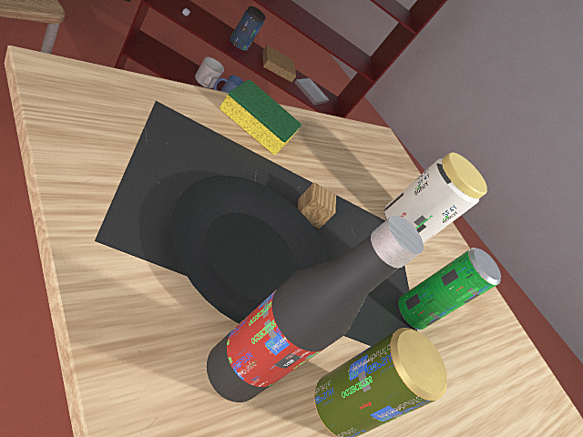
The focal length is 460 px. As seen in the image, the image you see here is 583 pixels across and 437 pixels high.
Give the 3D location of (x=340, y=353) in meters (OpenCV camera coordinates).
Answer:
(0.056, 0.154, 0.521)

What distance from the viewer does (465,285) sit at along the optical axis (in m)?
0.557

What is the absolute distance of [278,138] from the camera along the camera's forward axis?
0.668 metres

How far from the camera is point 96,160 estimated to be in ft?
1.603

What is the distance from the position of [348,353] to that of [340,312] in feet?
0.752

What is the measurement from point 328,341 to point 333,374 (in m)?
0.133

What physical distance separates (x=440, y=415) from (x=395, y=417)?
0.580 ft

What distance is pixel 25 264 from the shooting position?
4.218 ft

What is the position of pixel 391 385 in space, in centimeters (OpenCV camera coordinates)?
(8.5, 14.2, 38.8)

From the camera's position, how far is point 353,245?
663 mm

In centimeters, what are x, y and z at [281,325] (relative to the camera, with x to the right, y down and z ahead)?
(-0.7, 7.9, 33.9)

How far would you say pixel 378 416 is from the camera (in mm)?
410

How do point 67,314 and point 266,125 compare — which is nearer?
point 67,314

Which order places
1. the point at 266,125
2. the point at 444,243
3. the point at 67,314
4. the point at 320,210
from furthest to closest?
1. the point at 444,243
2. the point at 266,125
3. the point at 320,210
4. the point at 67,314

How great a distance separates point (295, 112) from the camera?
80.4 centimetres

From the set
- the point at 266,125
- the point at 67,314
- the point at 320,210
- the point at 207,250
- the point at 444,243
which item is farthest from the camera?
the point at 444,243

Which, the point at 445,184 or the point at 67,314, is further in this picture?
the point at 445,184

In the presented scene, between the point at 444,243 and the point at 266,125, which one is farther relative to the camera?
the point at 444,243

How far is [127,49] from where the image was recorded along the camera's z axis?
1.755 m

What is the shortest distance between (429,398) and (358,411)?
0.070m

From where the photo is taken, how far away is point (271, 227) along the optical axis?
0.578 m

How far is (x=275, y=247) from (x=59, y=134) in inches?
10.57

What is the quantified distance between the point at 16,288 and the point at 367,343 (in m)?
1.077
